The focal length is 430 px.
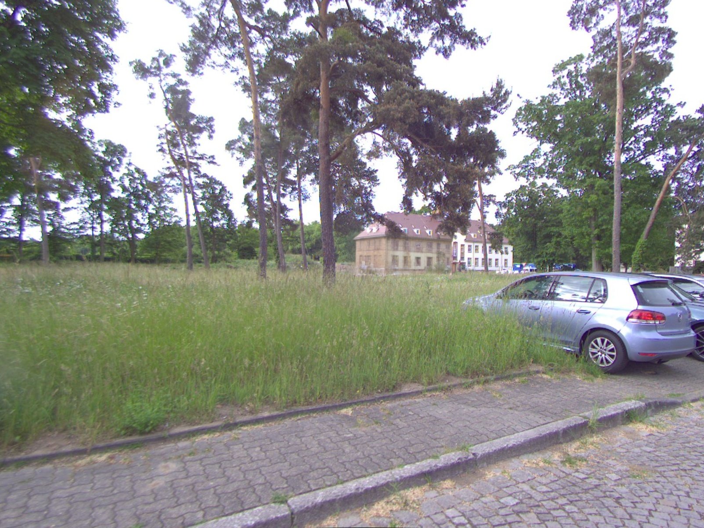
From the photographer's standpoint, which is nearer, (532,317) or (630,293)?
(630,293)

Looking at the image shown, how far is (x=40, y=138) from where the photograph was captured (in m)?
15.3

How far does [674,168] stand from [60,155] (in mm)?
56217

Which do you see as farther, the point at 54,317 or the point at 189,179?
the point at 189,179

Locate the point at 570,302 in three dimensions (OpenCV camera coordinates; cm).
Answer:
(354, 59, 686)

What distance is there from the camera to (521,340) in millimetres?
6135

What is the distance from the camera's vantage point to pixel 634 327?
6028mm

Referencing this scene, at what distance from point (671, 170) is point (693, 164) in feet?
6.88

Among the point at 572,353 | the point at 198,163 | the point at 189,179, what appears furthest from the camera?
the point at 198,163

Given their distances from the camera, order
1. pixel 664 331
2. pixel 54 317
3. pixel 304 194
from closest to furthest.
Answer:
pixel 54 317 → pixel 664 331 → pixel 304 194

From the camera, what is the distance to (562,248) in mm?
75907

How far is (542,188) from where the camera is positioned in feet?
258

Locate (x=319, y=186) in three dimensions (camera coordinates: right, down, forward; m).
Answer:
(-1.09, -2.56, 14.90)

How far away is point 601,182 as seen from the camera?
47.0 metres

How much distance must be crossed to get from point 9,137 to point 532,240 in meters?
76.7

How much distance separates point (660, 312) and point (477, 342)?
8.98 ft

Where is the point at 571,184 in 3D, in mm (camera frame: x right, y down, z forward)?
(25570, -8922, 49460)

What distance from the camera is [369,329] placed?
5615mm

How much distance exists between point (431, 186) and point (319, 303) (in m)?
7.98

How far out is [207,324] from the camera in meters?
4.85

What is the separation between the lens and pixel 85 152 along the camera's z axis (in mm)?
16891

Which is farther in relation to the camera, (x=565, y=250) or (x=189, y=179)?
(x=565, y=250)

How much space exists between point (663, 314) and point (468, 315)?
2.86 meters
